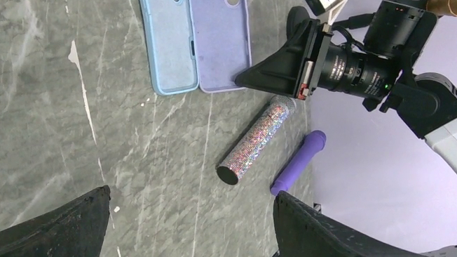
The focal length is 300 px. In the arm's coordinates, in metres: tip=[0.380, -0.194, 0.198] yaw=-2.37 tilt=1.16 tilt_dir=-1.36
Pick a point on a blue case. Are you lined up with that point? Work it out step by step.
Blue case: at (163, 2)
Going straight down, the gripper lands at: (35, 176)
Error right in the image ≈ 0.135 m
Error up in the image ≈ 0.203 m
Image right, in the arm's axes = (cos(yaw), sin(yaw)) = (cos(-2.37), sin(-2.37)) = (-0.717, -0.697)
Image up, in the arm's axes = (-sin(yaw), cos(yaw)) = (0.697, -0.717)
Move = error right × image right + error up × image up = 0.135 × (-0.717, -0.697) + 0.203 × (0.697, -0.717) = (0.045, -0.240) m
Target = tip + move = (0.380, -0.194) + (0.045, -0.240) = (0.425, -0.434) m
Distance to move = √(0.045² + (-0.240)²) = 0.244 m
Lined up (within 0.02 m)? 0.244 ≥ 0.02, so no
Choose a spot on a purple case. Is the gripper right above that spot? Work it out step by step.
Purple case: at (219, 11)
Going straight down, the gripper lands at: (35, 176)
Error right in the image ≈ 0.226 m
Error up in the image ≈ 0.222 m
Image right, in the arm's axes = (cos(yaw), sin(yaw)) = (cos(-2.37), sin(-2.37)) = (-0.717, -0.697)
Image up, in the arm's axes = (-sin(yaw), cos(yaw)) = (0.697, -0.717)
Move = error right × image right + error up × image up = 0.226 × (-0.717, -0.697) + 0.222 × (0.697, -0.717) = (-0.007, -0.317) m
Target = tip + move = (0.380, -0.194) + (-0.007, -0.317) = (0.373, -0.511) m
Distance to move = √((-0.007)² + (-0.317)²) = 0.317 m
Lined up (within 0.02 m)? 0.317 ≥ 0.02, so no
